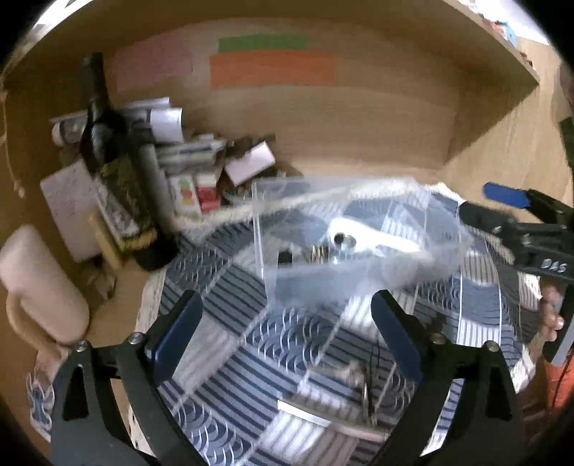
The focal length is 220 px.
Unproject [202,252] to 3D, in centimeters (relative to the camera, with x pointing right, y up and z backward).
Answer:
(-11.0, -2.7, -27.6)

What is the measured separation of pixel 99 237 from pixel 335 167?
42.6 centimetres

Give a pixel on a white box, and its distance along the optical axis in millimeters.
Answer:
[249,163], 312 millimeters

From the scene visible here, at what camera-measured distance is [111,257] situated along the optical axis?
247 mm

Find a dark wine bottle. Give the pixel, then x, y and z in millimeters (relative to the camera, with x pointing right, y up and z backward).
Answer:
(118, 169), at (-172, 64, -171)

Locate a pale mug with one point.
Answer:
(40,287)

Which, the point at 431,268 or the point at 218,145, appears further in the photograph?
the point at 218,145

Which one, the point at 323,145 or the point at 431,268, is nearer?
the point at 431,268

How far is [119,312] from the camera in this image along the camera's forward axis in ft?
0.682

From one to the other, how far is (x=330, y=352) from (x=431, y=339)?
141 millimetres

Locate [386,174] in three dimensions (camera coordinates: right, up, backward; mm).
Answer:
(221, 126, -437)

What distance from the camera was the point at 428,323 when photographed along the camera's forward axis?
196mm

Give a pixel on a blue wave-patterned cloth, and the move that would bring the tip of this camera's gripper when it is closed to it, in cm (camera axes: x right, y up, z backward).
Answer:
(287, 341), offset (0.1, -7.0, -6.3)

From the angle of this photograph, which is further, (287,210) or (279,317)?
(287,210)

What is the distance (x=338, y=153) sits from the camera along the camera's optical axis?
39.7cm

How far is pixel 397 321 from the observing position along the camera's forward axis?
8.0 cm

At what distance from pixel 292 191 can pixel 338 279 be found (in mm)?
166

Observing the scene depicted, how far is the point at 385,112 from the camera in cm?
34.7

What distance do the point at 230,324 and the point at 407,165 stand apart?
468 mm

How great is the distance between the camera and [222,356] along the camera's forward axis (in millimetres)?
177

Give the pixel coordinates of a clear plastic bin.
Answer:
(359,229)

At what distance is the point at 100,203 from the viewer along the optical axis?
211 mm
